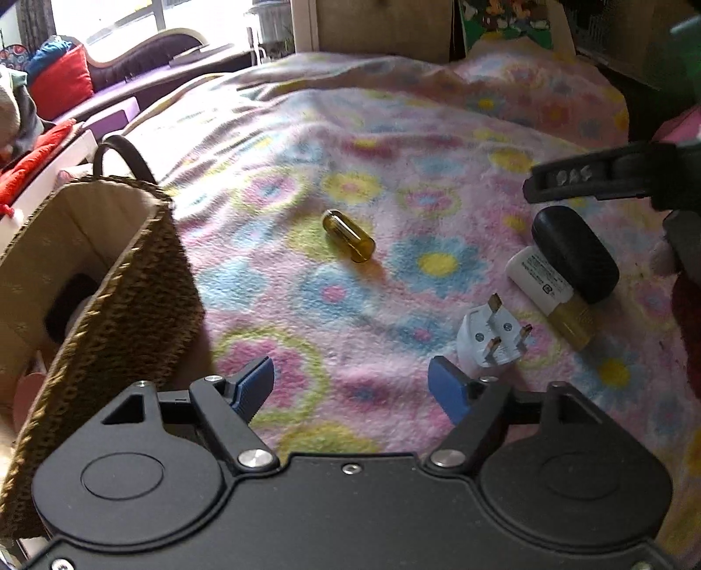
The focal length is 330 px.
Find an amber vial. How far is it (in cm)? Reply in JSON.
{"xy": [339, 226], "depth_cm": 25.1}
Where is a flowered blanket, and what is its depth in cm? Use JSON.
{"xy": [427, 153], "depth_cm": 32.6}
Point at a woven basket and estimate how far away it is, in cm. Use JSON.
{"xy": [144, 313], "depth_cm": 14.3}
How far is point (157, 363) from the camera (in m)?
0.165
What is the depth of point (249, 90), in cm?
51.8
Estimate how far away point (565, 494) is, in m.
0.042
